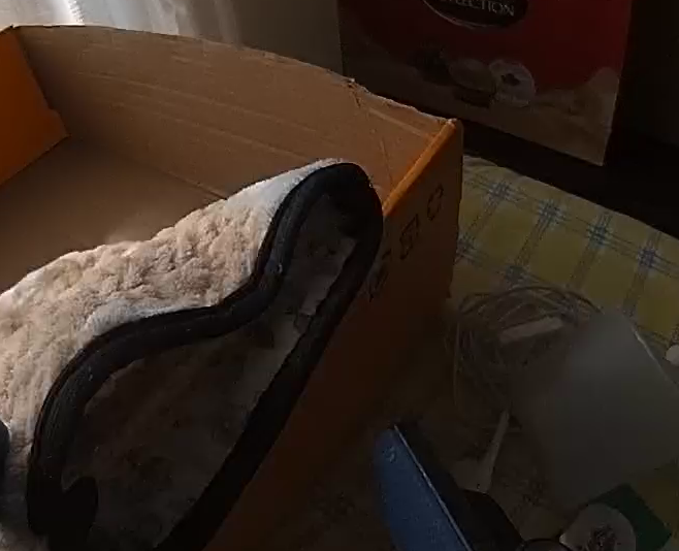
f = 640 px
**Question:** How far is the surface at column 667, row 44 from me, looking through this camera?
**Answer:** 0.565 metres

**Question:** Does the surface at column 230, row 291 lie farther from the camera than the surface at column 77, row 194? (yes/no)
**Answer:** No

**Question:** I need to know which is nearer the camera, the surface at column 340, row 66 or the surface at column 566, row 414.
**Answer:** The surface at column 566, row 414

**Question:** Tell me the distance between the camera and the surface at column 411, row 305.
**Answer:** 0.230 metres

